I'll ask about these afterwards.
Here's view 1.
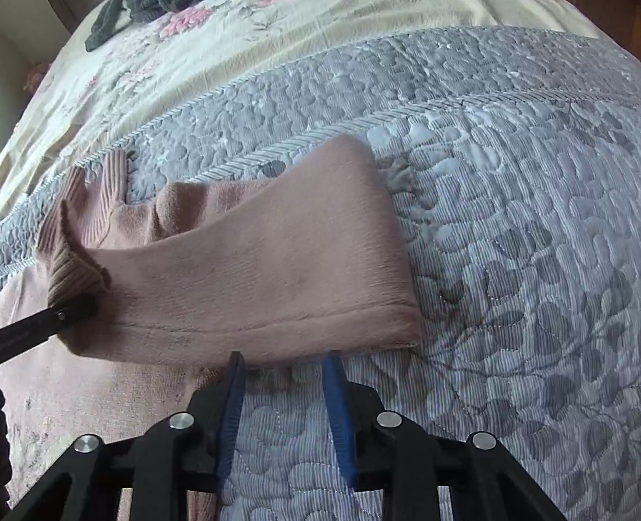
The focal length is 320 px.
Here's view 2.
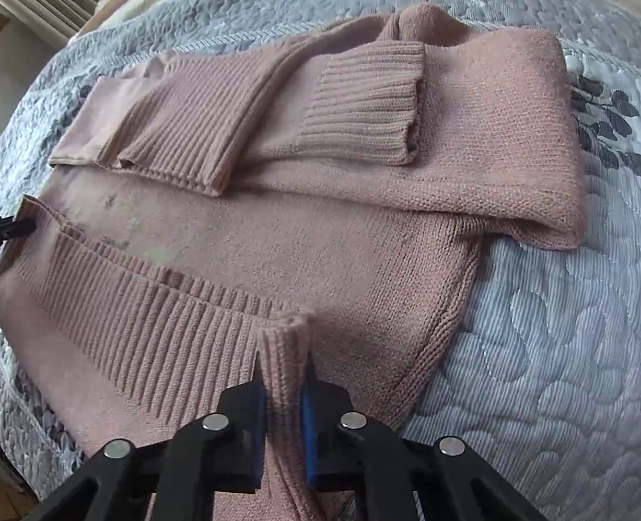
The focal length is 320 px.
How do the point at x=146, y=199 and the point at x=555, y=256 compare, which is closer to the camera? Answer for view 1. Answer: the point at x=555, y=256
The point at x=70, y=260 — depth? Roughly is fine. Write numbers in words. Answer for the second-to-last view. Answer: fourteen centimetres
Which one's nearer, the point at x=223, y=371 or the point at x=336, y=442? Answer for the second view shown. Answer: the point at x=336, y=442
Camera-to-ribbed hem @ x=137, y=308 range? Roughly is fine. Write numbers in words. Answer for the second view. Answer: eighteen centimetres
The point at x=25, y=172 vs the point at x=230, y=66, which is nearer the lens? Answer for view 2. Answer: the point at x=230, y=66
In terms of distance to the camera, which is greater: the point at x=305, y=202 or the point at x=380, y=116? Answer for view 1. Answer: the point at x=380, y=116
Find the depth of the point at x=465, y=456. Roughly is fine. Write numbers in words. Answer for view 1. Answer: seven centimetres
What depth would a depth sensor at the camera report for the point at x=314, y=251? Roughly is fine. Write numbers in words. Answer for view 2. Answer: seventeen centimetres
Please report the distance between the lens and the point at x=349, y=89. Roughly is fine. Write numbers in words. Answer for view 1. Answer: twenty-eight centimetres
